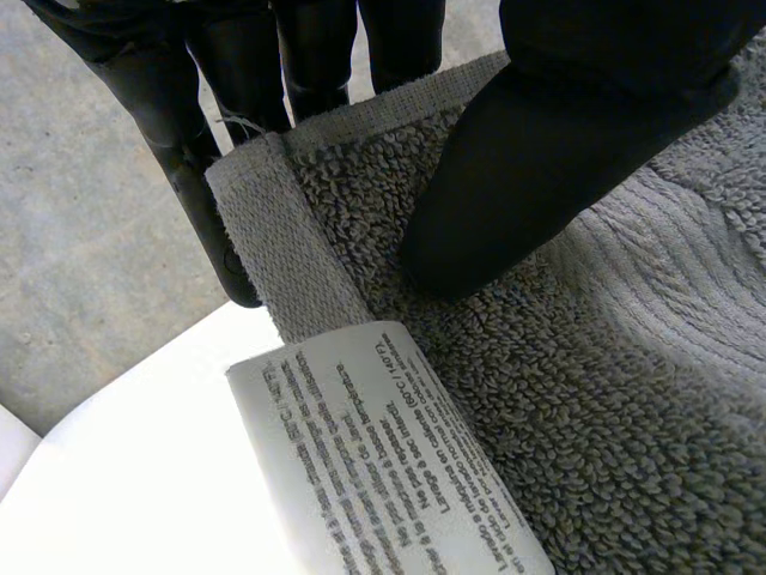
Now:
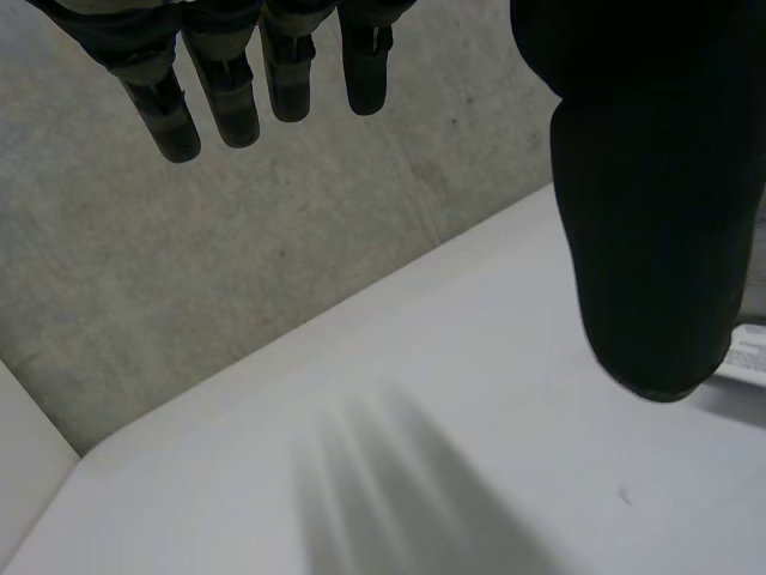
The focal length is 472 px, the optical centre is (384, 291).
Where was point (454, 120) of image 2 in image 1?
out of view
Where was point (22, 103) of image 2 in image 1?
out of view
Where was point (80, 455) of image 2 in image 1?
[41, 436]
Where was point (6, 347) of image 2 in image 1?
out of view
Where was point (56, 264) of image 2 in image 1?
out of view
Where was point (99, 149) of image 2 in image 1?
out of view
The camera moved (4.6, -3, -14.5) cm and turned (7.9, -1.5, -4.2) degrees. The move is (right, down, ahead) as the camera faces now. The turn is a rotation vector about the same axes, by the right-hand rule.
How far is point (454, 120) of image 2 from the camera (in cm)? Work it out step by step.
Same point in image 1: out of view, so can't triangulate
Depth ≈ 68.1 cm
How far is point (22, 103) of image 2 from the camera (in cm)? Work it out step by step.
Same point in image 1: out of view, so can't triangulate
Depth ≈ 53.7 cm
